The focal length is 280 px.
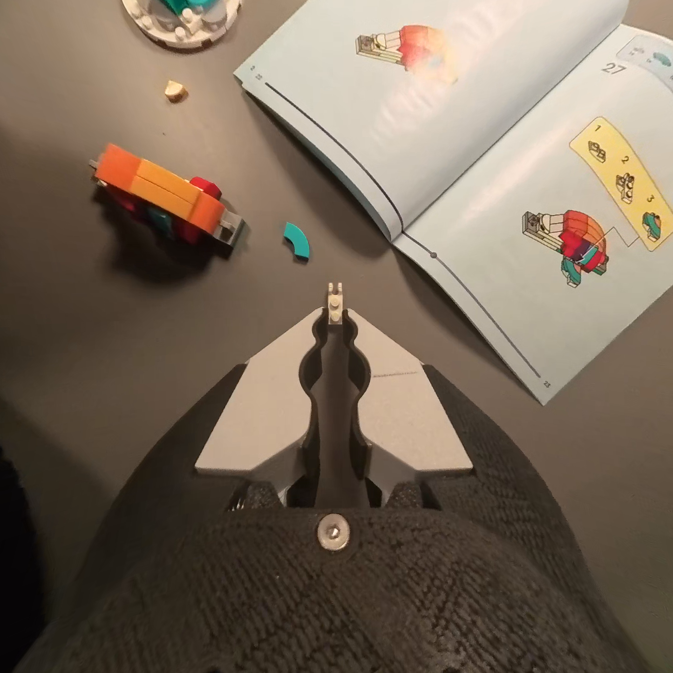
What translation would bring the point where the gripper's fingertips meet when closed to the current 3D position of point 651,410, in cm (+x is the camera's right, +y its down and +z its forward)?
(17.7, 5.5, 0.6)

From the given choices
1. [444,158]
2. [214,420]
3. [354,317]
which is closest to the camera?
[214,420]

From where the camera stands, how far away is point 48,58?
153 millimetres

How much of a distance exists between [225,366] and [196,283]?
1.90 inches

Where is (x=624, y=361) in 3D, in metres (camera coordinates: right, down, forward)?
(0.161, 0.014, 0.158)

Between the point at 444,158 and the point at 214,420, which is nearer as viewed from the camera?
the point at 214,420

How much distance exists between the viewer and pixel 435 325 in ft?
0.517

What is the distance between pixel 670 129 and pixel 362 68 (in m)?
0.162

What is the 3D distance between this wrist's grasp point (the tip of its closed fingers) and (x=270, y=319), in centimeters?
3.7

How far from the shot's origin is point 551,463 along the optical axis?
159mm

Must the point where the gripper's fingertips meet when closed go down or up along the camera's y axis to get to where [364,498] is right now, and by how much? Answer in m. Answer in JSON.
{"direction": "down", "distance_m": 0.105}

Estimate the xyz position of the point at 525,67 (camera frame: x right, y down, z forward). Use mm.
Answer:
(95, -135, 142)

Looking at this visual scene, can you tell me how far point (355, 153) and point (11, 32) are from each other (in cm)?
19.9

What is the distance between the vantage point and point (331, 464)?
6.23 inches

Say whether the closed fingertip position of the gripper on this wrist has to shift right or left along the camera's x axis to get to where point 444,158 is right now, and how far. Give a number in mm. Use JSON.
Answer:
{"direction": "right", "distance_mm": 55}

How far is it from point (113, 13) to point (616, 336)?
32.7cm

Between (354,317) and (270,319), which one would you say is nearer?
(354,317)

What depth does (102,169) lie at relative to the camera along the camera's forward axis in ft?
0.412

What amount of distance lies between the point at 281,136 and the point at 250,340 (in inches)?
4.46

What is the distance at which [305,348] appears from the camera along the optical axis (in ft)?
0.338

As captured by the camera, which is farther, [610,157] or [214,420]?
[610,157]

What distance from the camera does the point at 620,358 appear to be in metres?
0.158

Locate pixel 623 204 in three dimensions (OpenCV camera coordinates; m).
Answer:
(0.151, -0.070, 0.148)

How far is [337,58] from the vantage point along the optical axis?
5.69 inches

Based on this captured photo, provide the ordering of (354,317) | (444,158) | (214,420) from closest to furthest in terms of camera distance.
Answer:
1. (214,420)
2. (354,317)
3. (444,158)

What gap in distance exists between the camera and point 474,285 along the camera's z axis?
0.148 metres

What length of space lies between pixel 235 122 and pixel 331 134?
5.8cm
